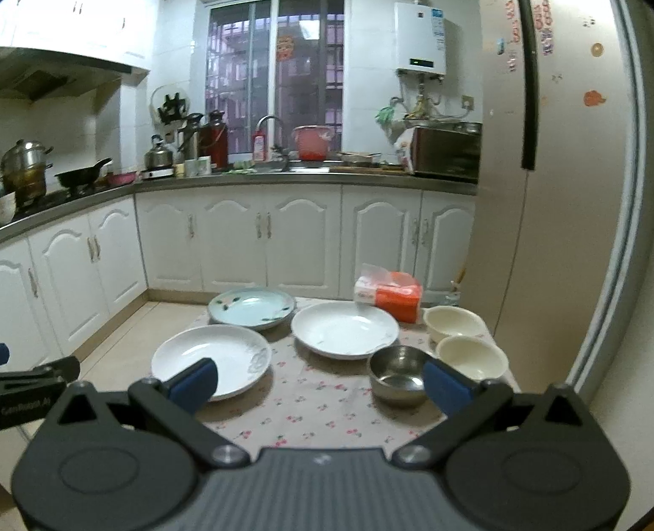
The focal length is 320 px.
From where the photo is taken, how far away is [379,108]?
1.65 meters

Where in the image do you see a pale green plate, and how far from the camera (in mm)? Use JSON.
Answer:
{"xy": [251, 307], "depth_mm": 554}

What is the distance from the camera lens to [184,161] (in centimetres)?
164.3

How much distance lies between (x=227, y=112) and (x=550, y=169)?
5.935ft

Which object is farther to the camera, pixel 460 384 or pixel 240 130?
pixel 240 130

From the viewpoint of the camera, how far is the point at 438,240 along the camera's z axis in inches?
56.49

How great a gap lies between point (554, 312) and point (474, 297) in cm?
49.3

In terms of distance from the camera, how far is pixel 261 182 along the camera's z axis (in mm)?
1387

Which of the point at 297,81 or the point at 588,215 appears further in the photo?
the point at 297,81

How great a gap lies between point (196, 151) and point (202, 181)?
1.294ft

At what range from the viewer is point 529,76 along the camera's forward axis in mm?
564

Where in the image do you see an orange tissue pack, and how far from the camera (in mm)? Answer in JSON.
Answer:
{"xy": [390, 294], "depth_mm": 524}

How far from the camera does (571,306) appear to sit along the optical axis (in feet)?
1.66

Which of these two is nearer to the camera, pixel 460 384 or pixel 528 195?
pixel 460 384

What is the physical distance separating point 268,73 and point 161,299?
1501 mm

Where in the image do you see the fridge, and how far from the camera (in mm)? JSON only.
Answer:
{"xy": [557, 203], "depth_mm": 553}

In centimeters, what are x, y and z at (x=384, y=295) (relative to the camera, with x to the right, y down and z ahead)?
(9.7, 5.0, 52.6)

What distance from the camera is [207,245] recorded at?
148.3 centimetres

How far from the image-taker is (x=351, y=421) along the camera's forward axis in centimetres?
30.7

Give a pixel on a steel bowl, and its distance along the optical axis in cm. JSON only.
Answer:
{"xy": [399, 374], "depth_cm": 38.2}

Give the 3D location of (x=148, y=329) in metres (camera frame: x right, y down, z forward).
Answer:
(-0.873, 0.298, 1.350)
